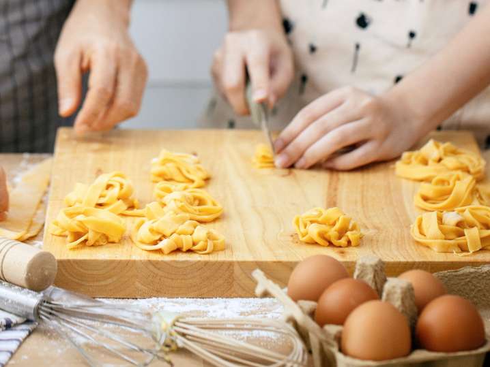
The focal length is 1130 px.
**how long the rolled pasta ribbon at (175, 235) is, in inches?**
2.9

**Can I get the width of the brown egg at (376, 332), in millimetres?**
43

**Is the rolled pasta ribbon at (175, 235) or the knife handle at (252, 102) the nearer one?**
rolled pasta ribbon

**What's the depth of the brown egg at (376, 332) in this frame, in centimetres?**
71.9

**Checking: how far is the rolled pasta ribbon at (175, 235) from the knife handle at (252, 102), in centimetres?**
25.8

